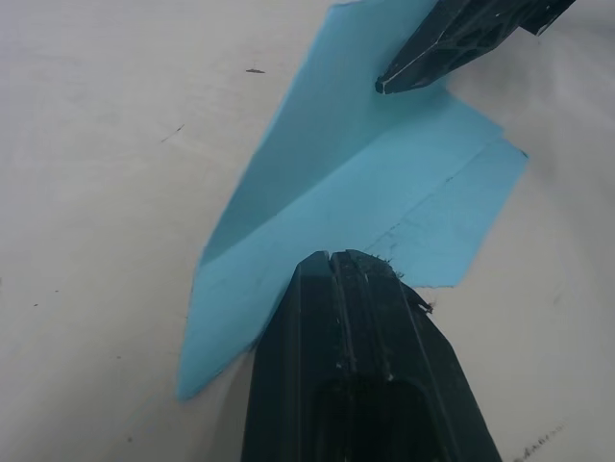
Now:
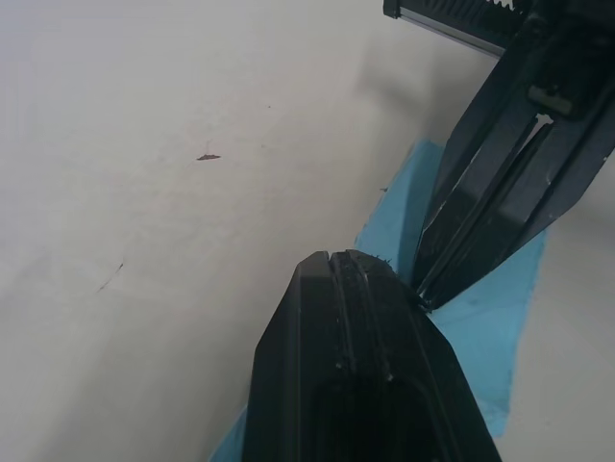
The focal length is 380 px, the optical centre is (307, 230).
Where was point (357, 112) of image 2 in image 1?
hidden
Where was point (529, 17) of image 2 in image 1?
out of view
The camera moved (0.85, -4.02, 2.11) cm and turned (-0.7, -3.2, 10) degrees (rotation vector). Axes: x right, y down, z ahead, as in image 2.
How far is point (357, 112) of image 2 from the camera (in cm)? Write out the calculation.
In image 1: hidden, so can't triangulate
Depth by eye ≈ 15.1 cm
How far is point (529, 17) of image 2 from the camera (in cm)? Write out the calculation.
In image 1: out of view, so can't triangulate
Depth by eye ≈ 9.1 cm
